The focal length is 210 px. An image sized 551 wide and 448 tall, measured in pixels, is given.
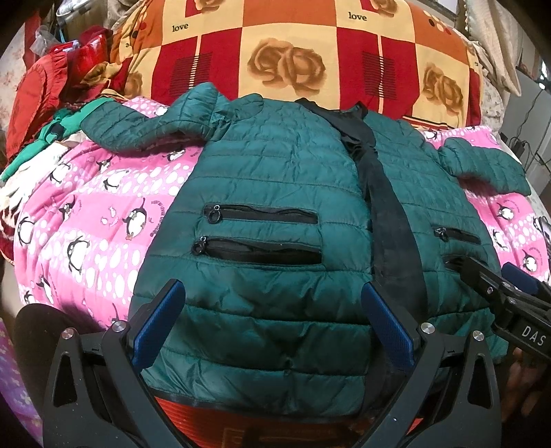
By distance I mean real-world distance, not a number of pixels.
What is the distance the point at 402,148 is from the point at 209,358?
0.45 meters

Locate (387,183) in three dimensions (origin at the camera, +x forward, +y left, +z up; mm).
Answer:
(246, -151, 56)

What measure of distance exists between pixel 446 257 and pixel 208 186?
0.28 metres

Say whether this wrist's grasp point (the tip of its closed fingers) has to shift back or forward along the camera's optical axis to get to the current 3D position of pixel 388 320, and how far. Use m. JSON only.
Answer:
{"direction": "back", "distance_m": 0.054}

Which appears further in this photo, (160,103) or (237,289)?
(160,103)

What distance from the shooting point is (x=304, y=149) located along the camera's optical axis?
0.917 ft

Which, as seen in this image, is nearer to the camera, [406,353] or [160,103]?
[406,353]

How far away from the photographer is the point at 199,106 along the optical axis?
281mm

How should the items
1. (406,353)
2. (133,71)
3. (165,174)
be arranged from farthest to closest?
(133,71), (165,174), (406,353)

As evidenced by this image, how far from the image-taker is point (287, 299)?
0.15 metres

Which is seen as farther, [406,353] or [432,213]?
[432,213]

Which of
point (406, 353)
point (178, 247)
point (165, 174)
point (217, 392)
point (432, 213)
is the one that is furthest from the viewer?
point (165, 174)

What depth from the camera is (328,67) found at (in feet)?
1.40

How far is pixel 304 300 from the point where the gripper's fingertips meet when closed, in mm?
37

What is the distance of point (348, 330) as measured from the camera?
0.14 metres

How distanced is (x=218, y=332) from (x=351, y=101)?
56.7cm

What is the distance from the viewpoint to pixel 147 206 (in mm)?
232

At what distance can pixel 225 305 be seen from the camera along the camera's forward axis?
5.97 inches

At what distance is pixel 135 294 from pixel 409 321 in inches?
7.86

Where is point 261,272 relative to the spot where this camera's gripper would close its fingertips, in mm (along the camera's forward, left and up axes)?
(35, 9, -2)

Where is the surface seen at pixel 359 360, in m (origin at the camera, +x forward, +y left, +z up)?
(0.130, -0.066, -0.104)

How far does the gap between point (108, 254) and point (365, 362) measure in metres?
0.29

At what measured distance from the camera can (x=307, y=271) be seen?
167 mm

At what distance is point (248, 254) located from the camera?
17.7 cm

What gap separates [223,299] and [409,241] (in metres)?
0.19

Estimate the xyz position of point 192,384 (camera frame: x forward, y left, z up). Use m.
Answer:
(0.128, 0.065, -0.128)

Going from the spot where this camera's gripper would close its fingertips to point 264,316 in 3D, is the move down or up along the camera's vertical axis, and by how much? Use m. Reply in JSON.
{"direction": "down", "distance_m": 0.032}
